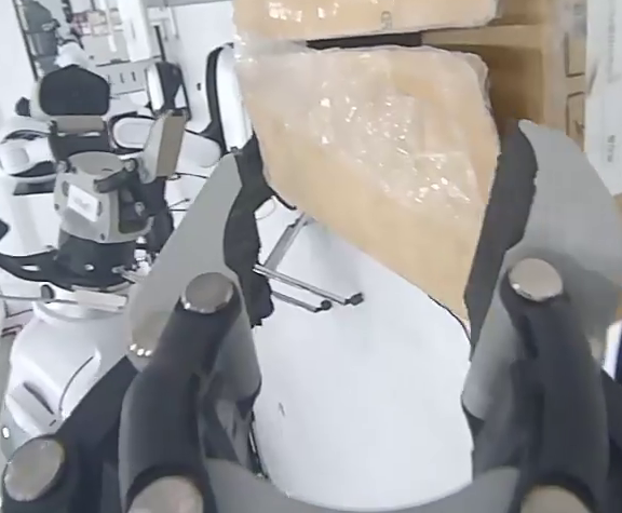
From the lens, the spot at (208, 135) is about 245 cm away.
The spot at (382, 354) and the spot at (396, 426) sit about 35 cm from each other.
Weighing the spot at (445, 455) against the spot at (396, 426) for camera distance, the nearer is the spot at (445, 455).
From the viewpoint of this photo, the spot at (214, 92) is 242 cm away.
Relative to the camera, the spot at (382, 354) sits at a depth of 239 cm.
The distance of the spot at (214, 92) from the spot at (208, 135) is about 20 cm.
